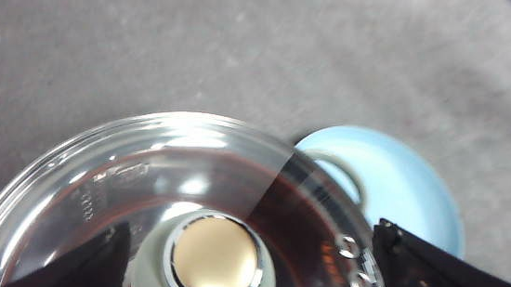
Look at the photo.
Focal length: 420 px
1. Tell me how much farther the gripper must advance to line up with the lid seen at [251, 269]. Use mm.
44
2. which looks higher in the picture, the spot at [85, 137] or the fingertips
the spot at [85, 137]
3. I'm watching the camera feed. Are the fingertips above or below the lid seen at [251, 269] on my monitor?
above
